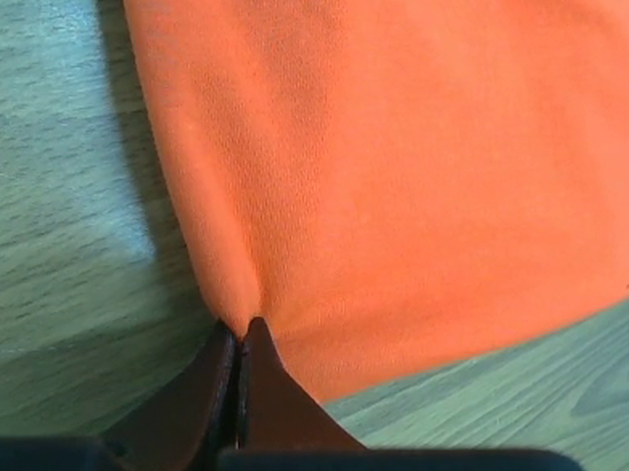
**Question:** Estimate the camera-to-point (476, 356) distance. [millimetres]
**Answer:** 186

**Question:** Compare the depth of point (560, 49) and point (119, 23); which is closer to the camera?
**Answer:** point (119, 23)

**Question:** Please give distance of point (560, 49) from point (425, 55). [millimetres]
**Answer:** 47

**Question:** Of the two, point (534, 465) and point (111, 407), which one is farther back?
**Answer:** point (111, 407)

